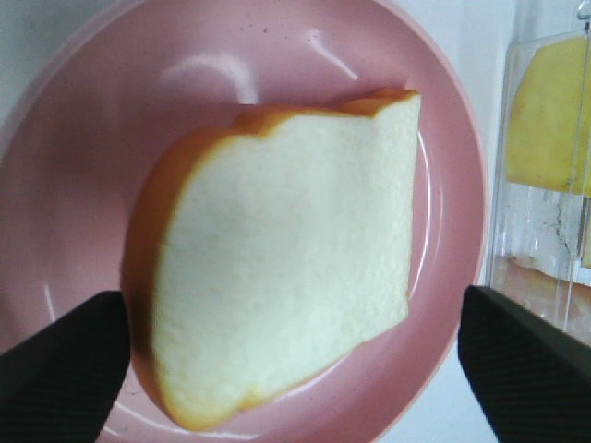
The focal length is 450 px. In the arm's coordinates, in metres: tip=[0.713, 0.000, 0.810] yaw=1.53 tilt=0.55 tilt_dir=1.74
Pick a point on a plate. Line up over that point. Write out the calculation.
Plate: pixel (154, 69)
Spot straight below the gripper: (201, 244)
Gap right in the image ≈ -0.014 m
Gap up in the image ≈ 0.064 m
Image right, in the arm's axes = (cos(yaw), sin(yaw)) = (cos(1.53), sin(1.53)) = (0.041, 0.999)
Image up, in the arm's axes = (-sin(yaw), cos(yaw)) = (-0.999, 0.041)
Move = gap right × image right + gap up × image up = -0.014 × (0.041, 0.999) + 0.064 × (-0.999, 0.041) = (-0.065, -0.011) m
Target = tip + move = (0.713, 0.000) + (-0.065, -0.011) = (0.648, -0.011) m
Length of the move = √((-0.065)² + (-0.011)²) = 0.066 m
Lined up to begin with (within 0.02 m)? 0.066 ≥ 0.02, so no
